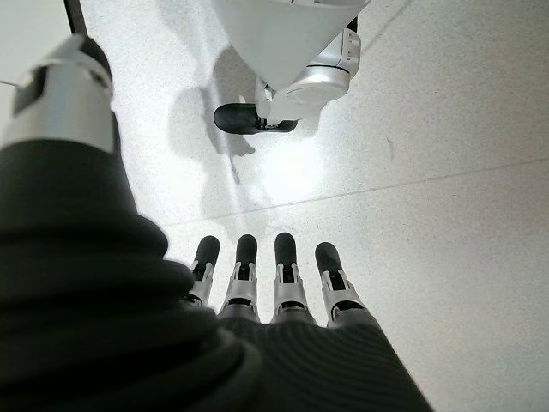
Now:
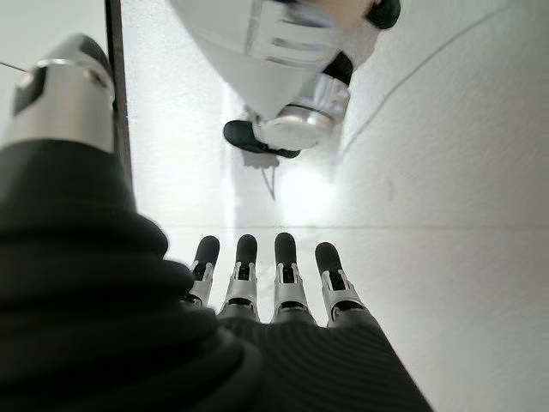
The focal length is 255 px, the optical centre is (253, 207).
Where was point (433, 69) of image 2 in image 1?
[417, 19]
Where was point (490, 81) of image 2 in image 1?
[473, 25]
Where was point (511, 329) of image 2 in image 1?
[517, 261]
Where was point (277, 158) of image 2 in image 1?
[274, 134]
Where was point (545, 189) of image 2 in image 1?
[534, 124]
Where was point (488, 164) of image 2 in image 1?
[480, 108]
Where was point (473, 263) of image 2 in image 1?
[476, 206]
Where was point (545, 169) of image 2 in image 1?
[532, 105]
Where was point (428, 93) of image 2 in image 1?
[415, 46]
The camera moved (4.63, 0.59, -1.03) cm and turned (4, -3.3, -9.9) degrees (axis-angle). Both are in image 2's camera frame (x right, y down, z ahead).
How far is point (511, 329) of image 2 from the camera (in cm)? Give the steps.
In image 1: (517, 261)
Lens distortion: too large to triangulate
Depth ~ 55.2 cm
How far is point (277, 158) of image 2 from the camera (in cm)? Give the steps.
In image 1: (274, 134)
Lens distortion: small
Without the rotation = (274, 134) rotated by (-4, 3.3, 9.9) degrees = (299, 158)
Parallax in x = 299 - 277 = 22 px
Pixels from centre = 299 - 253 = 46 px
Depth = (focal length * move right - pixels from centre * move ahead) / parallax = (255 * 4.63 - 46 * (-1.03)) / 22 = (1180.65 - (-47.38)) / 22 = 1228.03 / 22 = 55.8 cm
